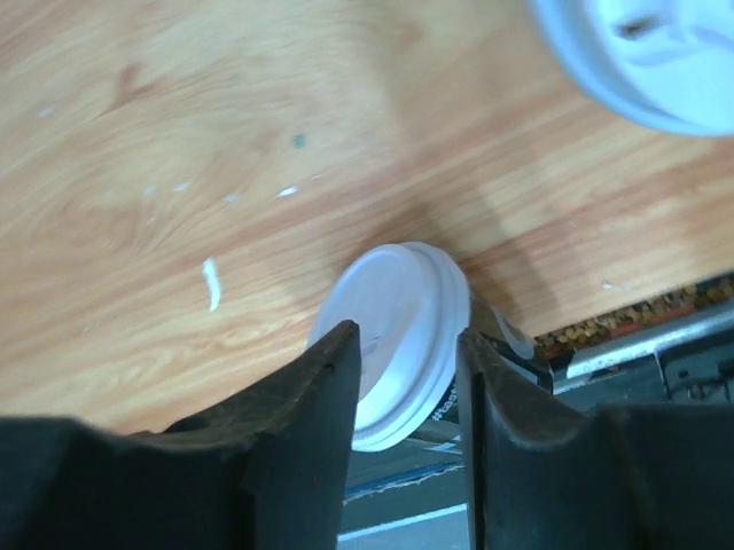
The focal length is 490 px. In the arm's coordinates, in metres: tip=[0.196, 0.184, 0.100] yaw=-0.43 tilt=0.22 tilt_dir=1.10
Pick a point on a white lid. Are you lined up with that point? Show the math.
White lid: pixel (399, 292)
Going straight down, the gripper lands at: (412, 191)
Gap right in the image ≈ -0.004 m
Gap up in the image ≈ -0.016 m
Image right, in the arm's axes = (cos(yaw), sin(yaw)) = (cos(-0.43), sin(-0.43)) = (0.909, -0.417)
Image up, in the arm's axes = (-sin(yaw), cos(yaw)) = (0.417, 0.909)
Move = gap right × image right + gap up × image up = -0.004 × (0.909, -0.417) + (-0.016) × (0.417, 0.909) = (-0.010, -0.013) m
Goal = tip + move = (0.196, 0.184) + (-0.010, -0.013) = (0.186, 0.171) m
Length of the move = √((-0.010)² + (-0.013)²) = 0.016 m
Lined up (within 0.02 m)? 0.016 < 0.02, so yes
